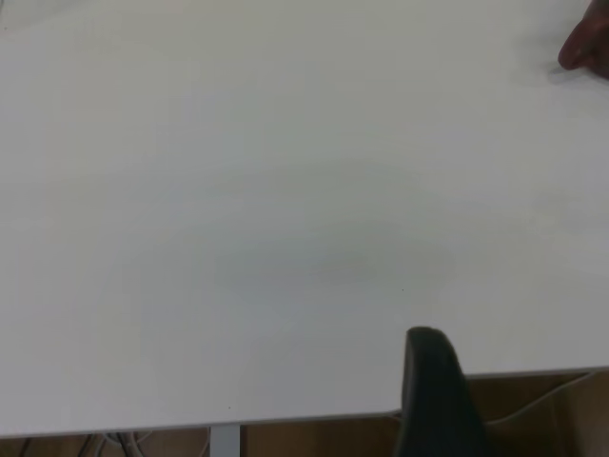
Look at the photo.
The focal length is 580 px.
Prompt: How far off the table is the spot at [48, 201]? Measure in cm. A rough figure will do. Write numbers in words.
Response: Zero centimetres

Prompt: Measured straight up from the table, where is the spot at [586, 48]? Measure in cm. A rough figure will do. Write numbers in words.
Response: Four centimetres

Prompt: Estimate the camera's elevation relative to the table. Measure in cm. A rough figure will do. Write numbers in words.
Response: Forty-six centimetres

